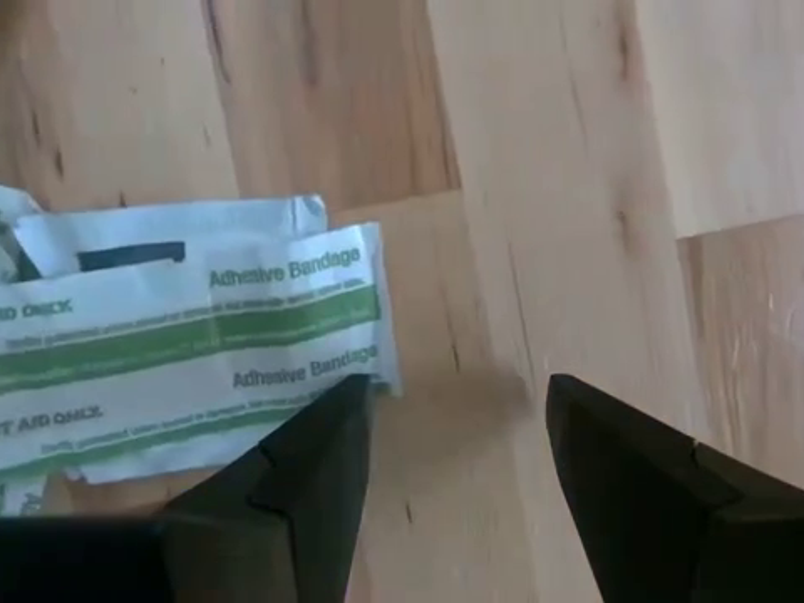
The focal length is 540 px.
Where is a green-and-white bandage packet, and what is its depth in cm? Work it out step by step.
Position in the image: (87, 367)
Endpoints: (127, 268), (155, 445)
Size in the image = sqrt((155 - 127)^2 + (445 - 268)^2) = 179 px
Real size: about 3.2 cm
Depth = focal length * real size / size in the image = 540 * 3.2 / 179 = 9.7 cm
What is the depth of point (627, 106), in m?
0.111
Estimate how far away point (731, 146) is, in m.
0.114
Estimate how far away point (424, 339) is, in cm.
10.8
